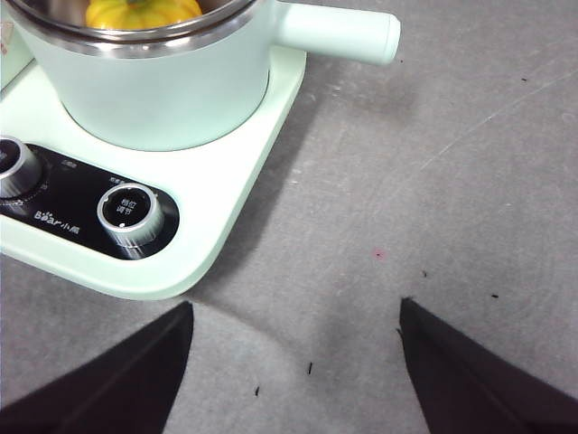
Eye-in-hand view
[INFO] TCP approach distance the steamer at (172, 99): 14 centimeters
[INFO] left or right from the gripper to the steamer at (172, 99): left
[INFO] gripper-frame vertical shift to the steamer at (172, 99): 5 centimeters up
